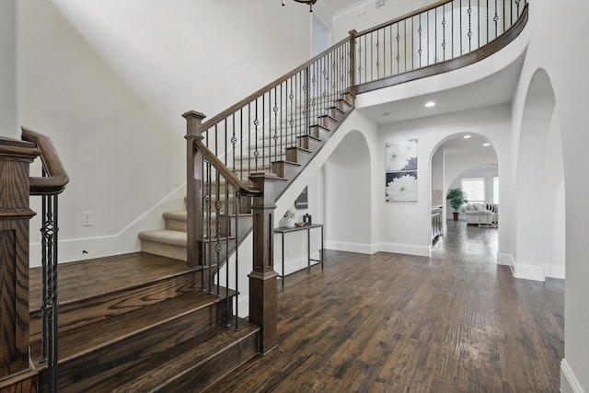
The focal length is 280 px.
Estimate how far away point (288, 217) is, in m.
4.172
